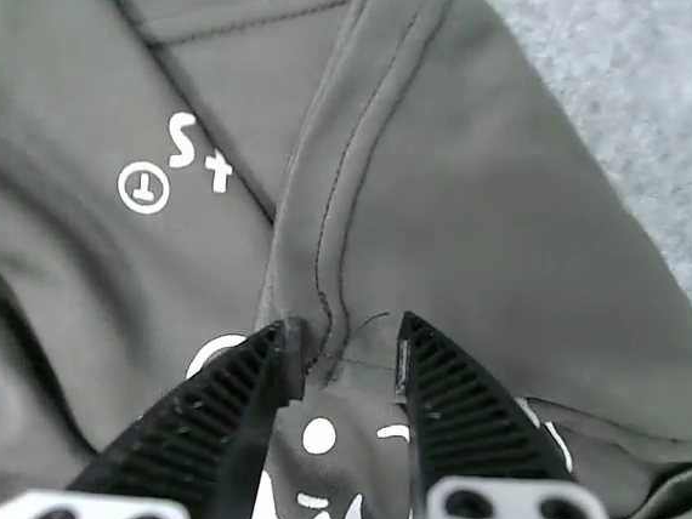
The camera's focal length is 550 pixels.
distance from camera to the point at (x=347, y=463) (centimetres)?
15.6
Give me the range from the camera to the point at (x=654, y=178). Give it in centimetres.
15.7
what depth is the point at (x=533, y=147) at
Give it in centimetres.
14.5
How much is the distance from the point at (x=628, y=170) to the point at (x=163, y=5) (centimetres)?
13.2
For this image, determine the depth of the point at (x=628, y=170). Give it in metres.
0.156
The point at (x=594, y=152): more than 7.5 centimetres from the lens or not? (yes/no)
yes
